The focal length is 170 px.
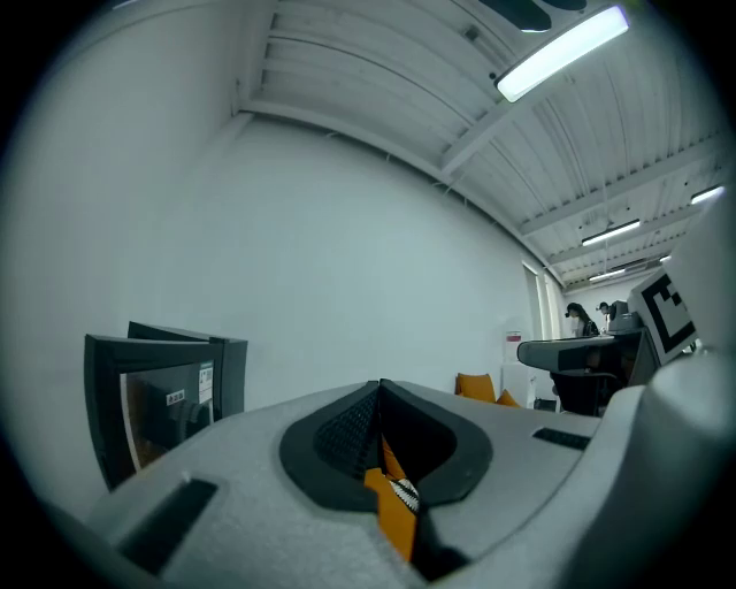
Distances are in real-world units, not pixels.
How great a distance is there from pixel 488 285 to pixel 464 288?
1.627 feet

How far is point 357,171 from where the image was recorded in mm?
1234

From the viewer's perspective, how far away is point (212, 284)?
2.267ft

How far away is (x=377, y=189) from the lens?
129.0 centimetres

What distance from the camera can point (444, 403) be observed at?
7.5cm

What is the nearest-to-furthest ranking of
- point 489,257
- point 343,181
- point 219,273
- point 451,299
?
point 219,273 → point 343,181 → point 451,299 → point 489,257

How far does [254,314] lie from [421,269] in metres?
1.15

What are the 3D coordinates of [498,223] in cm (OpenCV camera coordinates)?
(192.4, -108.9, 220.1)

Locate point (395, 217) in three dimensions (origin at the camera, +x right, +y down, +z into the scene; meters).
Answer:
(0.180, -0.611, 1.303)

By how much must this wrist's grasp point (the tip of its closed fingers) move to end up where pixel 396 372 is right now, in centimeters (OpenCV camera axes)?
(14.5, 44.2, 94.3)

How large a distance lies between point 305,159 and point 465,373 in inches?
84.72

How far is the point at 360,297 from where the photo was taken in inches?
41.13

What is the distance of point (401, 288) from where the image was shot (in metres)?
1.20

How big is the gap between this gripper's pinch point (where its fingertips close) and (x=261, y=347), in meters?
0.87

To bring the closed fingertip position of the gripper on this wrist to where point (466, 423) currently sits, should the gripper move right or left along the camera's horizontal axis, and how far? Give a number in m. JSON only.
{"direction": "right", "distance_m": 0.030}

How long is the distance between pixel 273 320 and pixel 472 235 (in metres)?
2.11

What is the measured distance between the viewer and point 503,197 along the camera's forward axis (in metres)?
1.85

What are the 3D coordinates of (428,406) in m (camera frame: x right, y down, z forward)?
(0.027, 0.053, 0.072)

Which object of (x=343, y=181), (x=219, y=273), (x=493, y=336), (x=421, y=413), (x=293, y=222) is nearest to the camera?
(x=421, y=413)

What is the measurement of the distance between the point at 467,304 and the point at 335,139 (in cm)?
191.9

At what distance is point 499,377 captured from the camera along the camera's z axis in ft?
5.16

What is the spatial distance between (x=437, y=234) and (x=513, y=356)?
5.116 feet

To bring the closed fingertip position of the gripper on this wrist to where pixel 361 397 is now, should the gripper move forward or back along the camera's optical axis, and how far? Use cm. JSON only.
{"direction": "back", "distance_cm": 2.3}

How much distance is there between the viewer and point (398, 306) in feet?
3.78

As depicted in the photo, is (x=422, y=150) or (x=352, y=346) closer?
(x=352, y=346)

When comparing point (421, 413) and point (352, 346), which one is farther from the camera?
point (352, 346)

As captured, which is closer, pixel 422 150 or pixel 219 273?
pixel 219 273
